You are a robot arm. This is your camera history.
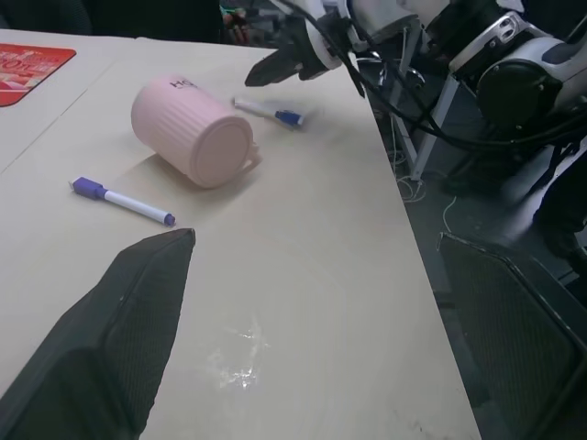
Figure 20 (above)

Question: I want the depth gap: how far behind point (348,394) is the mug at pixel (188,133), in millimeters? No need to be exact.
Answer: 81 mm

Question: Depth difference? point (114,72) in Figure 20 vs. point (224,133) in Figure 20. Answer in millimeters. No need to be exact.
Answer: 229 mm

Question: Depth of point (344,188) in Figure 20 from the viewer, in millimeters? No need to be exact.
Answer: 367 mm

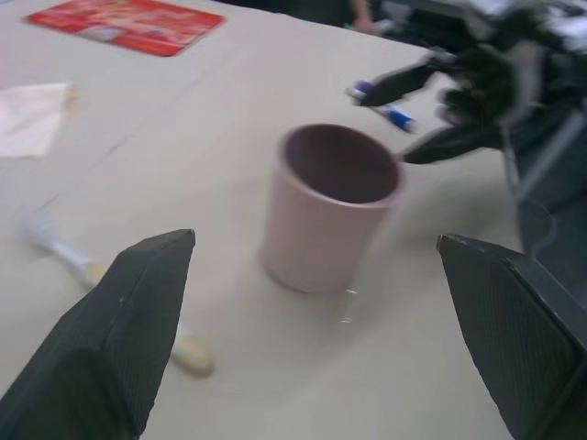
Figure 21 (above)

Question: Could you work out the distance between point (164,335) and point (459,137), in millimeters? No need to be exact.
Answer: 242 mm

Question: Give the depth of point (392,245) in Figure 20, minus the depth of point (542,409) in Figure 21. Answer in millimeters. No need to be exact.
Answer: 250 mm

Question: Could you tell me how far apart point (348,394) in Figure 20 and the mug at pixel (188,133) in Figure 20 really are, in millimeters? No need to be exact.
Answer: 230 mm

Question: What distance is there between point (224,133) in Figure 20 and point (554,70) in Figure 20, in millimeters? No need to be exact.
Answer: 268 mm

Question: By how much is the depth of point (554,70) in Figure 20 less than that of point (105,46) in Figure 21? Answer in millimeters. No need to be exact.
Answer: 208 mm

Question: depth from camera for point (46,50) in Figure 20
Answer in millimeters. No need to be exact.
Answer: 589 mm

